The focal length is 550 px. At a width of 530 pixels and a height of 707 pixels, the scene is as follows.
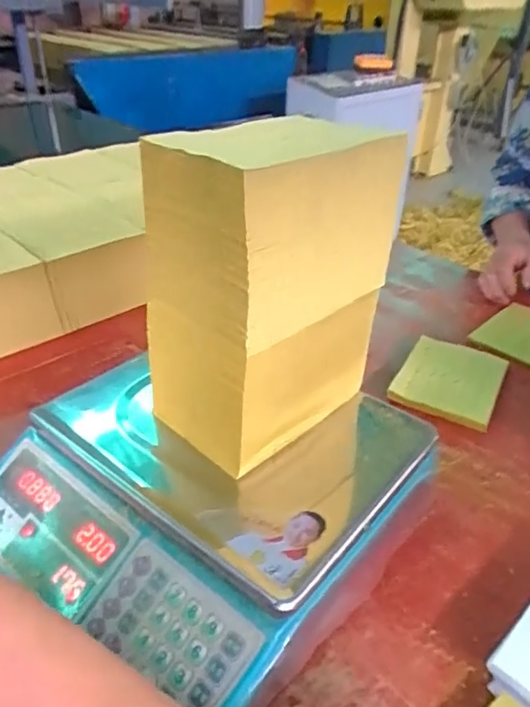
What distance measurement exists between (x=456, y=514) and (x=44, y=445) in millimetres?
397

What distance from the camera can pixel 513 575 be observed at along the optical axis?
0.48 meters

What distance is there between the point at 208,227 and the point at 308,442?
0.22 metres

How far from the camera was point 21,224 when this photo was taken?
0.85 metres

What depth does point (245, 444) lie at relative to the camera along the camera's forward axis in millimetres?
425

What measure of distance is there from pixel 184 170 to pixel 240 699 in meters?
0.34

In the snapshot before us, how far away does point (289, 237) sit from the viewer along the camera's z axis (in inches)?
14.19

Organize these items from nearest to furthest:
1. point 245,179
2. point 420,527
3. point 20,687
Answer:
point 20,687 < point 245,179 < point 420,527

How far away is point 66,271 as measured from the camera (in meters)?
0.72

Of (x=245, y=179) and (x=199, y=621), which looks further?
(x=199, y=621)

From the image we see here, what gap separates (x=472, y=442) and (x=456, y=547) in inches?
6.14

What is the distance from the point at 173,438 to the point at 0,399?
303mm

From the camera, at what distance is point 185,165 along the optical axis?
37.3cm

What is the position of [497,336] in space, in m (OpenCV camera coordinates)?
(0.337, -0.025, 0.801)

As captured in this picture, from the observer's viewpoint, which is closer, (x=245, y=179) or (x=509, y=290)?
(x=245, y=179)

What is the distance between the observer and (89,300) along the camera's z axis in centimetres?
74.6

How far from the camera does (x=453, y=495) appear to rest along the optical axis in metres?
0.56

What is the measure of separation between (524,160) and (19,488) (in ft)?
3.44

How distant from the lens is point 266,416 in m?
0.43

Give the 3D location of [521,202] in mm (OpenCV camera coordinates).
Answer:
(494, -290, 1062)

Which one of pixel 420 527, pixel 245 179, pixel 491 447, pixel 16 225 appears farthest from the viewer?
pixel 16 225

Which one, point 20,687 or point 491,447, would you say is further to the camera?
point 491,447

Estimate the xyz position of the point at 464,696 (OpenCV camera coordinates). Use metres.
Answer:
(0.145, 0.249, 0.400)
